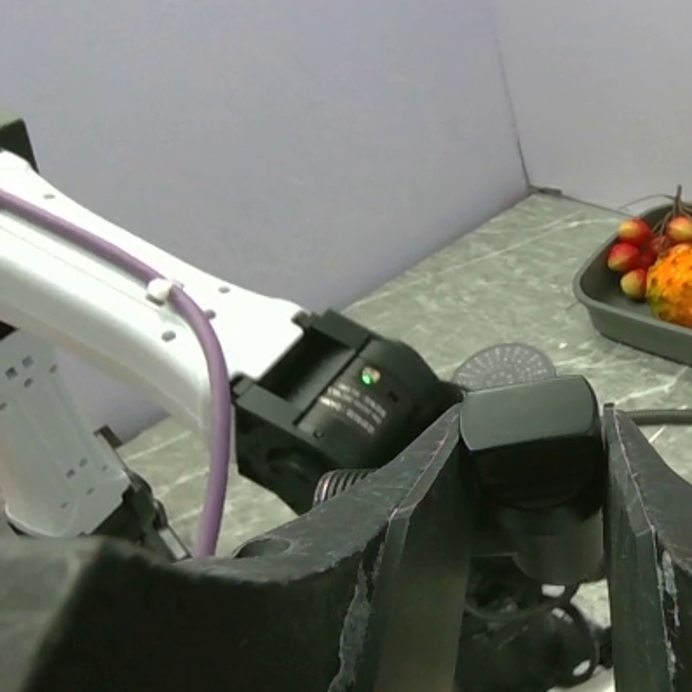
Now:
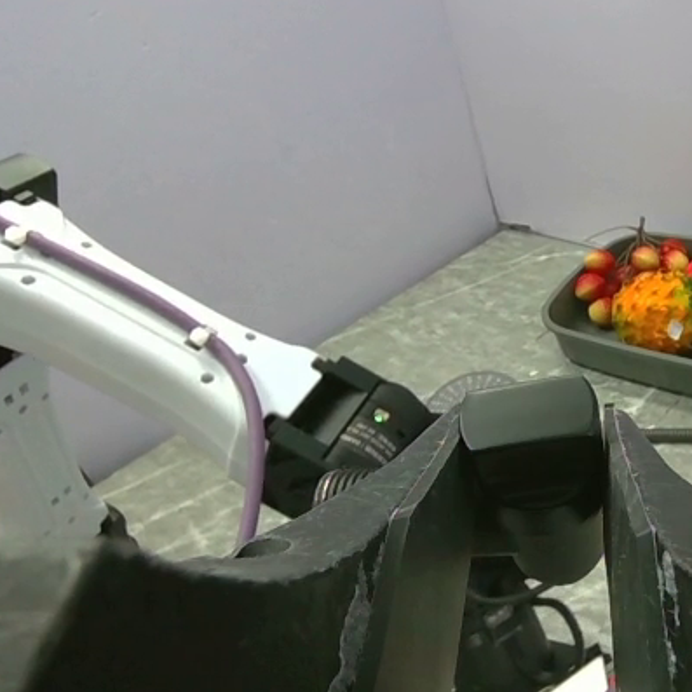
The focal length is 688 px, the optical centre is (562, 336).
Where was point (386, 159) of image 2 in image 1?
[415, 118]
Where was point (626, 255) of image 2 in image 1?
[661, 225]
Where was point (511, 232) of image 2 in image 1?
[541, 196]
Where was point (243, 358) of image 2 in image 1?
moved
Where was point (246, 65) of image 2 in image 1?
[272, 17]
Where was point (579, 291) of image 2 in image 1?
[612, 262]
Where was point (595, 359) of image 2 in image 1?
[626, 334]
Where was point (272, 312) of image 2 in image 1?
[296, 276]
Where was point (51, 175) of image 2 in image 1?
moved
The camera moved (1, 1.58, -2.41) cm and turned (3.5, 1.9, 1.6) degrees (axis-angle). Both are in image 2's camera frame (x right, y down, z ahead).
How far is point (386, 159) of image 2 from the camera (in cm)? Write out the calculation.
Same point in image 1: (415, 118)
Lens distortion: small
With the camera's turn undone = (415, 118) rotated by (-3.5, -1.9, -1.6) degrees = (388, 166)
Disparity in y = 166 − 159 = 7 px, too small to triangulate
Estimated depth ≈ 102.8 cm
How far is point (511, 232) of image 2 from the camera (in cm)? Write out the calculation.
Same point in image 1: (541, 196)
Lens distortion: small
With the camera's turn undone = (541, 196) rotated by (-3.5, -1.9, -1.6) degrees = (515, 240)
Disparity in y = 240 − 232 = 8 px, too small to triangulate
Estimated depth ≈ 118.6 cm
